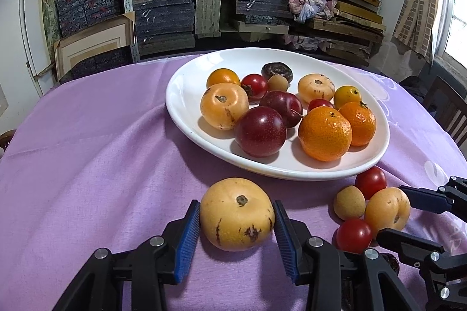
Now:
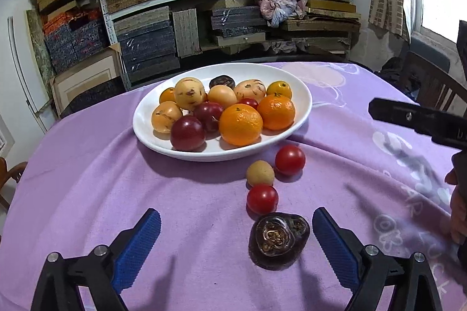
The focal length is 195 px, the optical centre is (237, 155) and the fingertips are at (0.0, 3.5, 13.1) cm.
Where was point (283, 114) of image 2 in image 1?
[366, 129]
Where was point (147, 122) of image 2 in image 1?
[185, 107]
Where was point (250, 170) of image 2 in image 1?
[344, 199]
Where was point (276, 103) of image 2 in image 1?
[363, 114]
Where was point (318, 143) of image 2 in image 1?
[393, 169]
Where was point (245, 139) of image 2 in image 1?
[334, 155]
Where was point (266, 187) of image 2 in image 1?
[362, 223]
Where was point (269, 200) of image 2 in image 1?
[366, 240]
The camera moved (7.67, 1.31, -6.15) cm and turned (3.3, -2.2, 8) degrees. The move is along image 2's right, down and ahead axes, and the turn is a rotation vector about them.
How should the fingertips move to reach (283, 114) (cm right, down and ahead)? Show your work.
In image 1: (366, 129)
Lens distortion: too large to triangulate
Depth by eye: about 21.7 cm
Right of the camera: about 5.3 cm
Down from the camera: about -4.7 cm
Offset = (right, down, depth) - fingertips = (5.3, -4.7, 21.7) - (0.0, 3.5, 13.1) = (5.3, -8.2, 8.6) cm
Between the fingers? no
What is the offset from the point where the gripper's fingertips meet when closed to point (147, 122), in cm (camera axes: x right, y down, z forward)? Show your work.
In image 1: (185, 107)
Lens distortion: too large to triangulate
Depth by eye: about 25.6 cm
Right of the camera: about -12.9 cm
Down from the camera: about -4.7 cm
Offset = (right, down, depth) - fingertips = (-12.9, -4.7, 25.6) - (0.0, 3.5, 13.1) = (-12.9, -8.2, 12.5) cm
Between the fingers? no
